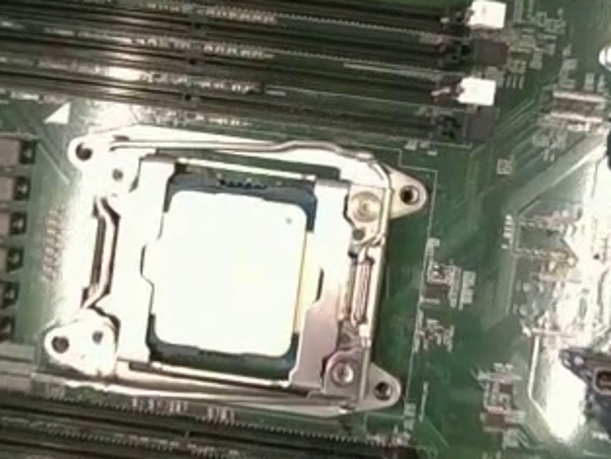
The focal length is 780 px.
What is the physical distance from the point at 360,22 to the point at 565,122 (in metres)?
0.064

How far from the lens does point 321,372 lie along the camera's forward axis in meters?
0.218

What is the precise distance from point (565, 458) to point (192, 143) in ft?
0.456

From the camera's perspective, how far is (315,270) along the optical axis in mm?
215

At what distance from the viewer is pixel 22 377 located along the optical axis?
0.226 meters

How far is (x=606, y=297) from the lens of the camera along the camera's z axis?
22.2 cm

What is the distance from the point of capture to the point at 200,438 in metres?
0.224

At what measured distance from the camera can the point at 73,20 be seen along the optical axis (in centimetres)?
21.7

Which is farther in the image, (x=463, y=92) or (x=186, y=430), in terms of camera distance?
(x=186, y=430)

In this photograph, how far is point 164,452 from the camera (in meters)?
0.224

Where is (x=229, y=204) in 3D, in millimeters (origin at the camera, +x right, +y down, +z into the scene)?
(-21, -7, 214)

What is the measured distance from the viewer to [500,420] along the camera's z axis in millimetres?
224

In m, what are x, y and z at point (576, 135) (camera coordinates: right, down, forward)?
(0.077, -0.027, 0.219)

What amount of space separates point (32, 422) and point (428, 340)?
11.7 cm

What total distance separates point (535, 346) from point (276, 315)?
75 mm

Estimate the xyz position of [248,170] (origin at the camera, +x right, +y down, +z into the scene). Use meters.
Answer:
(-0.016, -0.017, 0.218)

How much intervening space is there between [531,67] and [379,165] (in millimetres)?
52

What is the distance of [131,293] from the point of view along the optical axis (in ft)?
0.715

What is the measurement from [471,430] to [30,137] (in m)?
0.152
